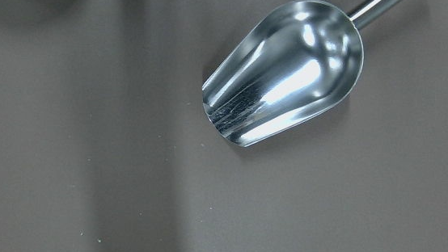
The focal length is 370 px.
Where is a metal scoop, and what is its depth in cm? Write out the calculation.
Pixel: (296, 65)
Endpoints: (297, 1), (361, 65)
Size in the image = √((361 − 297)² + (65 − 1)²) = 91 px
Actual size ≈ 7.6 cm
Distance from the camera = focal length × actual size ÷ size in the image = 370 × 7.6 ÷ 91 = 30.9 cm
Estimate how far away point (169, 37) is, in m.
0.369
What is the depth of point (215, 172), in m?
0.372
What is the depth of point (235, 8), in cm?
36.4
